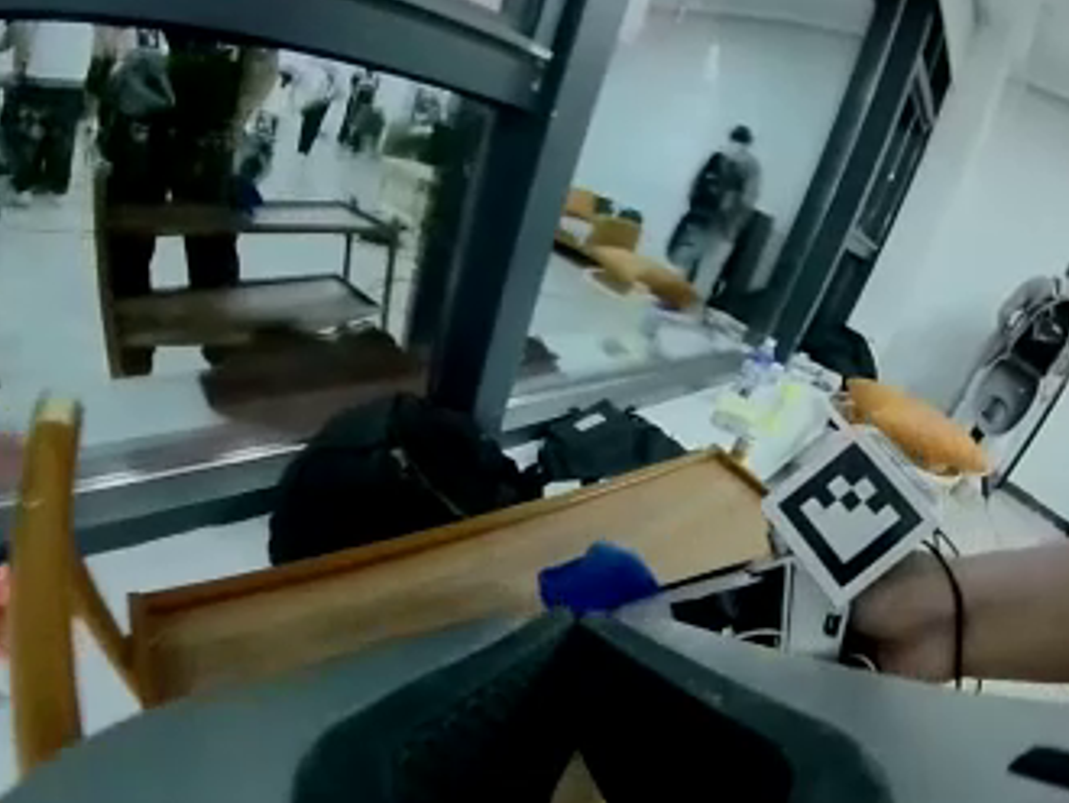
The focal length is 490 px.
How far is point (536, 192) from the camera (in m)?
0.657
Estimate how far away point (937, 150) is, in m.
2.156
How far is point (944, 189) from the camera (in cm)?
219.5
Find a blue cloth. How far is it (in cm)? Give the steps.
Position in the image: (607, 577)
Opposite edges: (542, 600), (642, 562)
Size in the image = √((642 − 542)² + (600 − 562)²) = 107 px
Real size ≈ 6.9 cm
Depth = focal length × real size / size in the image = 490 × 6.9 / 107 = 31.6 cm
